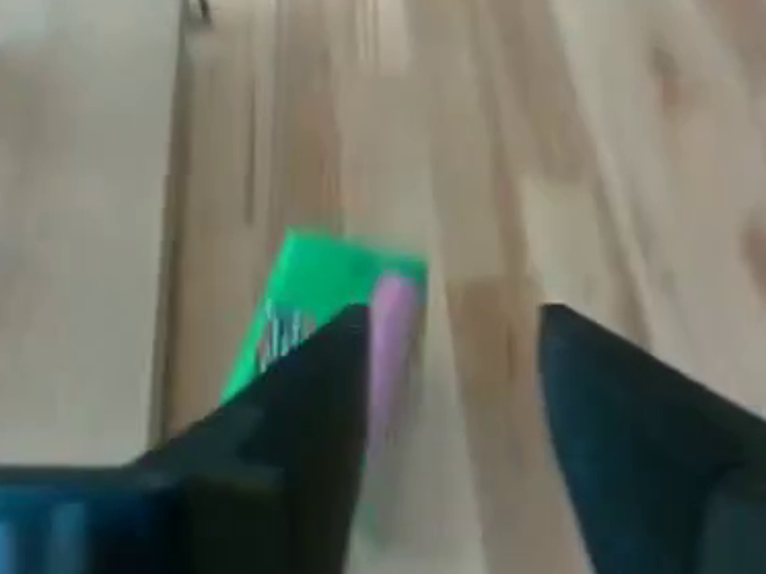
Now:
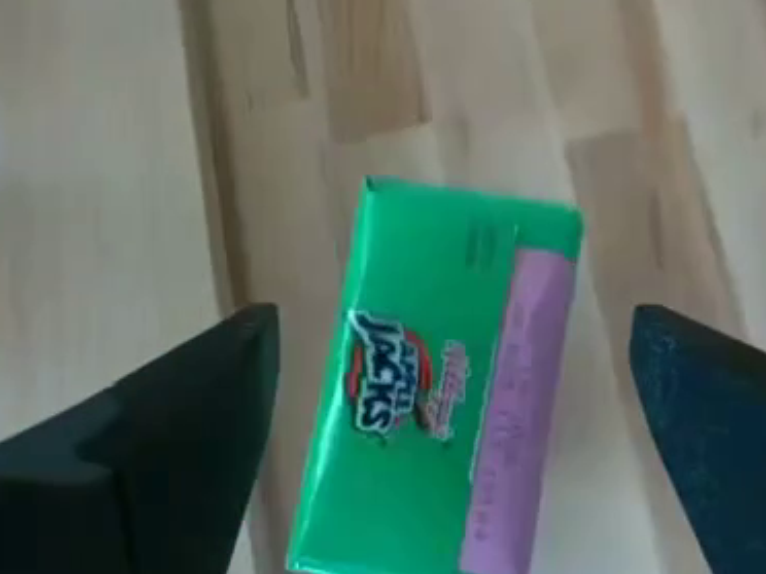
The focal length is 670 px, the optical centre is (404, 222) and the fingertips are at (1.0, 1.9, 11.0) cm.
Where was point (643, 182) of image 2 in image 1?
[505, 320]
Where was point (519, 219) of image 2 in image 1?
[392, 260]
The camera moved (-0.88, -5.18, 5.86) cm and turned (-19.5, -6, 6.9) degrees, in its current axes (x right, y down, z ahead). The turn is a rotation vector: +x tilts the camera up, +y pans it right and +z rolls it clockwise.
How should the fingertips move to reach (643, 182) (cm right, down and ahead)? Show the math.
In image 1: (505, 320)
Lens distortion: small
Corrected for the turn = (505, 320) rotated by (19.5, 6, -6.9) degrees = (578, 72)
Parallax in y = 72 − 182 = -110 px
Pixels from centre = 72 − 222 = -150 px
Depth = (focal length × move down − pixels from centre × move ahead) ÷ parallax = (670 × (-5.18) − (-150) × 5.86) ÷ (-110) = (-3470.6 − (-879)) ÷ (-110) = -2591.6 ÷ (-110) = 23.6 cm
Right of the camera = (x − centre x) × depth ÷ focal length = (643 − 404) × 23.6 ÷ 670 = 8.4 cm
Down from the camera = (y − centre y) × depth ÷ focal length = (182 − 222) × 23.6 ÷ 670 = -1.4 cm
From the fingertips = (right, down, depth) − fingertips = (8.4, -1.4, 23.6) − (1.0, 1.9, 11.0) = (7.4, -3.3, 12.6) cm
If I closed now, would that point be between the fingertips? no
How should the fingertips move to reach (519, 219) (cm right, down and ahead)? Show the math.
In image 1: (392, 260)
Lens distortion: small
Corrected for the turn = (392, 260) rotated by (19.5, 6, -6.9) degrees = (454, 24)
Parallax in y = 24 − 219 = -195 px
Pixels from centre = 24 − 222 = -198 px
Depth = (focal length × move down − pixels from centre × move ahead) ÷ parallax = (670 × (-5.18) − (-198) × 5.86) ÷ (-195) = (-3470.6 − (-1160.28)) ÷ (-195) = -2310.32 ÷ (-195) = 11.8 cm
Right of the camera = (x − centre x) × depth ÷ focal length = (519 − 404) × 11.8 ÷ 670 = 2.0 cm
Down from the camera = (y − centre y) × depth ÷ focal length = (219 − 222) × 11.8 ÷ 670 = -0.1 cm
From the fingertips = (right, down, depth) − fingertips = (2.0, -0.1, 11.8) − (1.0, 1.9, 11.0) = (1.0, -2.0, 0.8) cm
If I closed now, would that point be between the fingertips? maybe
